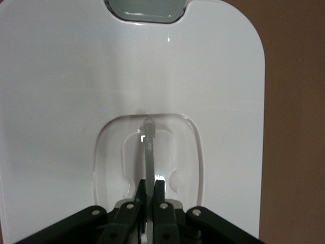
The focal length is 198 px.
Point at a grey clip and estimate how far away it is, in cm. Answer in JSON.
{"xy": [147, 9], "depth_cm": 15.2}
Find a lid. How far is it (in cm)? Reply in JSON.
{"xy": [76, 76], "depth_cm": 15.0}
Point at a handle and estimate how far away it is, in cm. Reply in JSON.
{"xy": [149, 153], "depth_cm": 16.1}
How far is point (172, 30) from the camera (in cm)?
16.0
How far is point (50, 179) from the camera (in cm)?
15.5
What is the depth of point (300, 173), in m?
0.403
